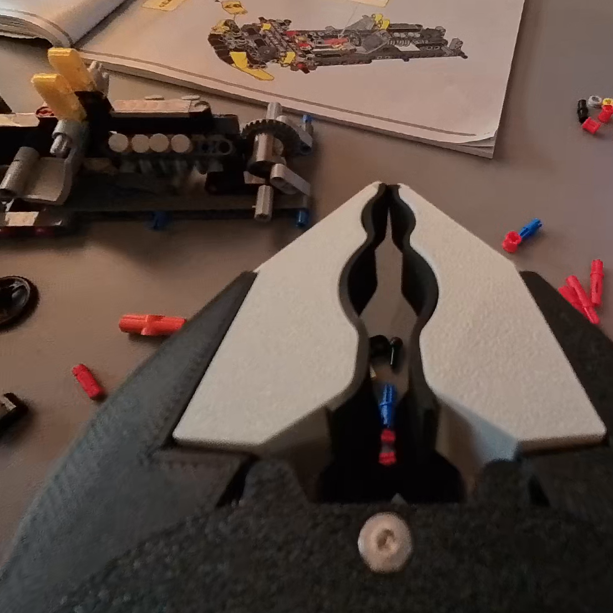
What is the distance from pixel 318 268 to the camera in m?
0.098

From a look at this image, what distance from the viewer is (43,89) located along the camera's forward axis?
178 millimetres

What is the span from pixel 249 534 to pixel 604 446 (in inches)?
1.90

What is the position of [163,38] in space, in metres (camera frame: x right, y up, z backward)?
(-0.088, 0.168, -0.279)

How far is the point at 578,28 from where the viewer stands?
25.9cm

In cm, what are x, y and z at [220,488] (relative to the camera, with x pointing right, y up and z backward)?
(-1.0, -2.3, -6.6)

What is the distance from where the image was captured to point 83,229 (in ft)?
0.745

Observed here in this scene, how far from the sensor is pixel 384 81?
25.0 cm

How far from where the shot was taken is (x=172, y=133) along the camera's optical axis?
20.6cm

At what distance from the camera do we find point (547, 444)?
0.203ft

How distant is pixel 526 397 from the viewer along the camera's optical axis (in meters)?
0.067

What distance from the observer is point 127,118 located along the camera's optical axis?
0.198 metres

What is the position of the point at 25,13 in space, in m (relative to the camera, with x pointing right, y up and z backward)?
(-0.163, 0.175, -0.276)
